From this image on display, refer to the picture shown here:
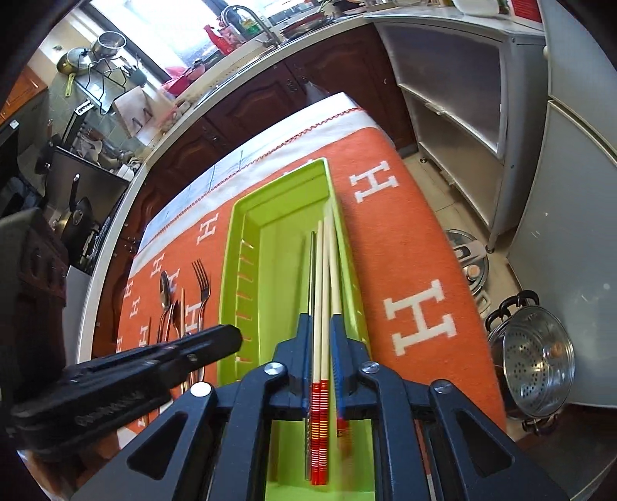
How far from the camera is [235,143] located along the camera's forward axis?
86.3cm

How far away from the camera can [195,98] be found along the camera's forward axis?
1.010 m

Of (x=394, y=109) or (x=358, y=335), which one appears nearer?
(x=358, y=335)

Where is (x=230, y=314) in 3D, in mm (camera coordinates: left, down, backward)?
(78, 44, -198)

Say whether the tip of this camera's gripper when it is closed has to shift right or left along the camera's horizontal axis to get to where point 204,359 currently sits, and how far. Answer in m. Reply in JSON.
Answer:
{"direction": "left", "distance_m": 0.066}

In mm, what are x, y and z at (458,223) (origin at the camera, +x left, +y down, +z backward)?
(-553, -162, -812)

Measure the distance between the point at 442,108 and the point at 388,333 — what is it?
2.357 ft

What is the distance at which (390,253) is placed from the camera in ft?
0.639

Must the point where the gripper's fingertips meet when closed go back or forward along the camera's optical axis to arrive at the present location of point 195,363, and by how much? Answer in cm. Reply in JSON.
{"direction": "back", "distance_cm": 1.9}

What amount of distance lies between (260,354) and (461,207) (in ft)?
3.108

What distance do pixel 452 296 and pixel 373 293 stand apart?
0.208ft

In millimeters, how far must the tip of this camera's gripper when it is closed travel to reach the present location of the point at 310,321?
19

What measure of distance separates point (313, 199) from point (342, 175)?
1.87 inches

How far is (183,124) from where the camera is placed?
2.347 feet

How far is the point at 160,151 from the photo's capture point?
0.773 m

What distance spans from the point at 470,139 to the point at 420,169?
49.6cm

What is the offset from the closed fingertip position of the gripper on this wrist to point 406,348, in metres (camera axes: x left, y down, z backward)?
(-0.062, 0.024, -0.026)

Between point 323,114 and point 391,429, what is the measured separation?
447mm

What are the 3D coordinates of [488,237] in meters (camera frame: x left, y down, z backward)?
(-0.638, -0.099, -0.724)

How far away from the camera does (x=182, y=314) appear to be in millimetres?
292

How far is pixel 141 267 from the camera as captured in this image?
0.469 meters

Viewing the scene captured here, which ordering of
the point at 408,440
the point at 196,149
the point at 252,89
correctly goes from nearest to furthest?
1. the point at 408,440
2. the point at 252,89
3. the point at 196,149

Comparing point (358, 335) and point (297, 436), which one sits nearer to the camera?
point (358, 335)

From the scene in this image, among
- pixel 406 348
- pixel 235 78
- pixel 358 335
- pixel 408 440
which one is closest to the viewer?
pixel 408 440

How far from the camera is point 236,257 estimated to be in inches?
9.08

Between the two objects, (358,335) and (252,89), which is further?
(252,89)

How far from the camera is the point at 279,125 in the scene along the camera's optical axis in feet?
1.416
